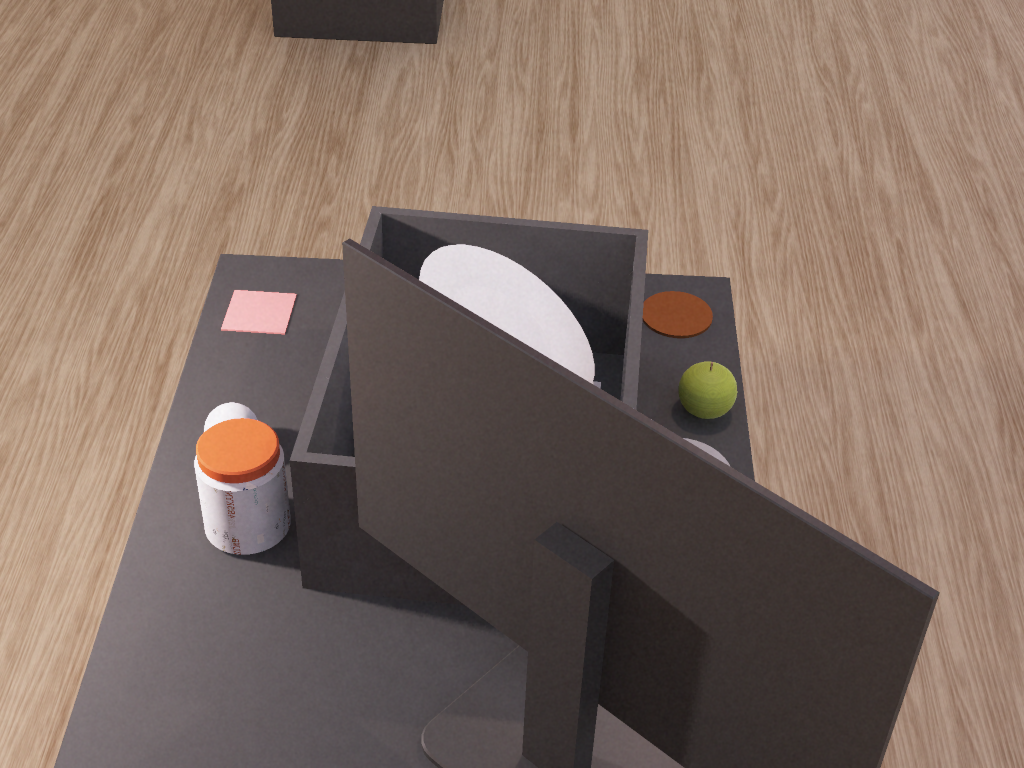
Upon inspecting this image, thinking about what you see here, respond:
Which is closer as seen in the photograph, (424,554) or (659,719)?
(659,719)

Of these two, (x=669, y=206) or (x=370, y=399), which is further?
(x=669, y=206)

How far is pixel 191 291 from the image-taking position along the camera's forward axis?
9.924ft

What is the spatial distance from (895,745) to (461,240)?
3.803 ft

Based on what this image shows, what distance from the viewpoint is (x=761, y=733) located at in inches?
40.38

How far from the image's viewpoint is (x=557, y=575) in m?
1.060

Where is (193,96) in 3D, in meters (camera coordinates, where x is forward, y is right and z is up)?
(3.622, -0.798, 0.720)

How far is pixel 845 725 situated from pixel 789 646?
64 mm

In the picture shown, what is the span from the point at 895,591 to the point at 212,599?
2.377 ft

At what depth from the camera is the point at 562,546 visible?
105.4 cm

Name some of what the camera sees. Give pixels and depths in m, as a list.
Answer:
- coaster [677,314]: 1.710 m

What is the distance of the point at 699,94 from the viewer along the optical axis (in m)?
3.702

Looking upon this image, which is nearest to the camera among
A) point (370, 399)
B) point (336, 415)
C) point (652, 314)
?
point (370, 399)

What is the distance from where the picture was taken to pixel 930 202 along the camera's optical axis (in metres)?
3.358

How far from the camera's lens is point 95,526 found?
2517 millimetres

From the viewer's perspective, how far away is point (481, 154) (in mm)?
3458

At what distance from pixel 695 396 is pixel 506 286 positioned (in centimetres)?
23.7

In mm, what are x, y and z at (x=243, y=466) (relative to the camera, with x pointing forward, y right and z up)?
(1343, -249, -77)
